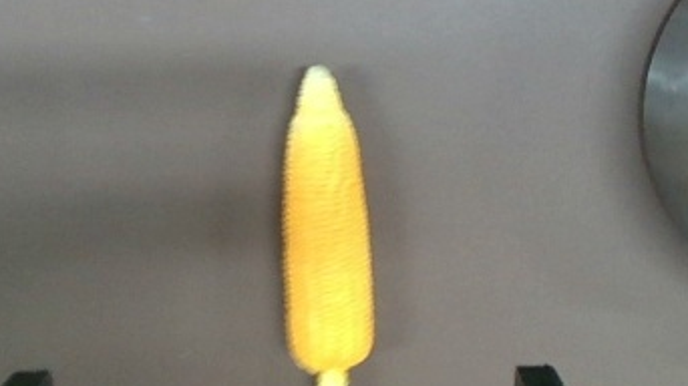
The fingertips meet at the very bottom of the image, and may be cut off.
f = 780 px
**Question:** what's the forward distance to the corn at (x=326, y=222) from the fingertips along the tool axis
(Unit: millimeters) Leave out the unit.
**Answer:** 277

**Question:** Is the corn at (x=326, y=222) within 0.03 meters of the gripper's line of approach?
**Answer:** no

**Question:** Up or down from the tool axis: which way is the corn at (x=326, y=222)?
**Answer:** down

